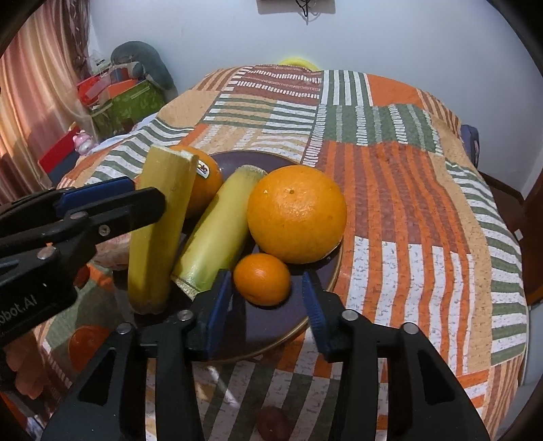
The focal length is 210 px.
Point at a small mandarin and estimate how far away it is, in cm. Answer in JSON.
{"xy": [261, 276], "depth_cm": 11.4}
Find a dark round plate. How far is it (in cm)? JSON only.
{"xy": [253, 329], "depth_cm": 11.4}
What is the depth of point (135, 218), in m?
0.086
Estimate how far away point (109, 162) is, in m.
0.246
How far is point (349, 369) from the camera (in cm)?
4.9
